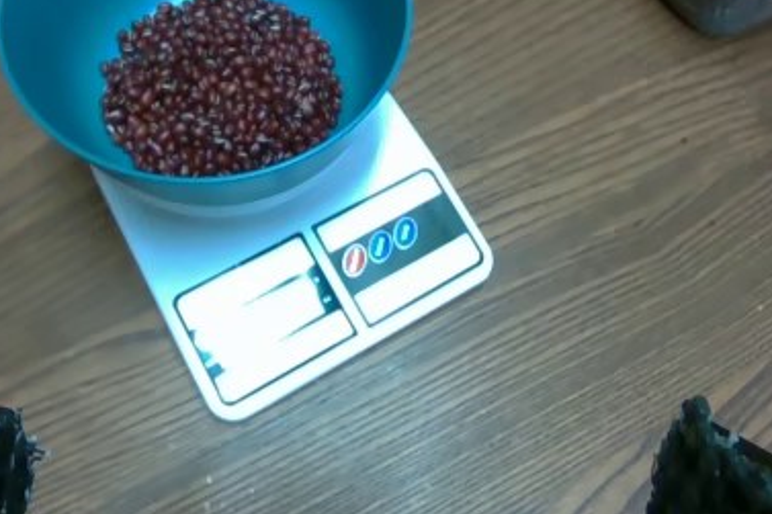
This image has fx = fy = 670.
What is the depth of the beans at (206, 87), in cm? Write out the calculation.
Actual size ≈ 11.4 cm
Edge pixels: (106, 121), (329, 47)
Size in pixels = sqrt((329 - 106)^2 + (121 - 47)^2) = 235 px
Depth = focal length * actual size / size in pixels = 670 * 11.4 / 235 = 32.5 cm
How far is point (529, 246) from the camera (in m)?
0.347
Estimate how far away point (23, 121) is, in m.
0.358
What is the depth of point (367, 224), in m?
0.324
